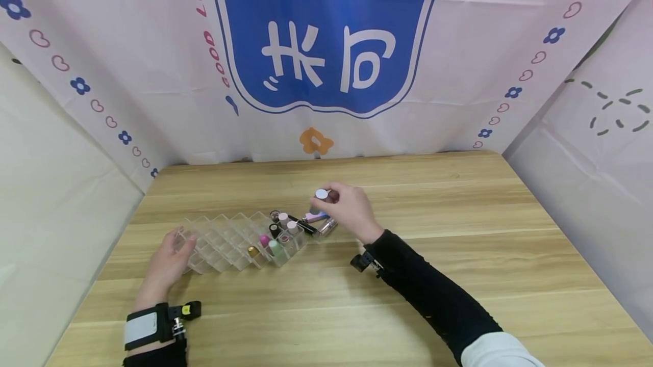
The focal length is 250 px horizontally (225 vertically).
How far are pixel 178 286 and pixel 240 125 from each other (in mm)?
420

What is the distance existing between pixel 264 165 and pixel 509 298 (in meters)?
0.662

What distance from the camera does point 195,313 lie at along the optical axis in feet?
1.419

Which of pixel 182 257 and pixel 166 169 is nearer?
pixel 182 257

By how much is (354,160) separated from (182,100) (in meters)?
0.460

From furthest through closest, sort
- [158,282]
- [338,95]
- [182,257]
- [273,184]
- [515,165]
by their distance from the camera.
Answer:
1. [515,165]
2. [273,184]
3. [338,95]
4. [182,257]
5. [158,282]

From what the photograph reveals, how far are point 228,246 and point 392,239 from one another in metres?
0.352

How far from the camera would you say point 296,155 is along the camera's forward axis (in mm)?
714

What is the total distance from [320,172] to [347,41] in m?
0.360

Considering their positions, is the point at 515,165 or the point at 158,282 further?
the point at 515,165

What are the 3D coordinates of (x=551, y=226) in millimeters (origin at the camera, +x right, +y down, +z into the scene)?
(501, 108, 568)

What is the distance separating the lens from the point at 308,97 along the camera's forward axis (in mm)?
543

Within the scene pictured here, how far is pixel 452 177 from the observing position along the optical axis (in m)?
0.674

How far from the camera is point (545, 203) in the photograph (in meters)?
0.609

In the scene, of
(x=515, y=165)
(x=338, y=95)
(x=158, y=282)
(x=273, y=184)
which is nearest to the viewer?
(x=158, y=282)

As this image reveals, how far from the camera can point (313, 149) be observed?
2.296 ft

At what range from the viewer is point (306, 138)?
0.660 m

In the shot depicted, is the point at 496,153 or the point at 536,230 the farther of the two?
the point at 496,153

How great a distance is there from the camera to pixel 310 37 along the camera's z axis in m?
0.418

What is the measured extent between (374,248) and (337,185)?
13.2 cm

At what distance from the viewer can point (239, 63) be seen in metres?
0.464

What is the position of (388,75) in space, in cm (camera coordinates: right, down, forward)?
(11.8, -26.5, 53.8)

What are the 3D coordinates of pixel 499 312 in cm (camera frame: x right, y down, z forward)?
(30.1, 26.0, 44.7)
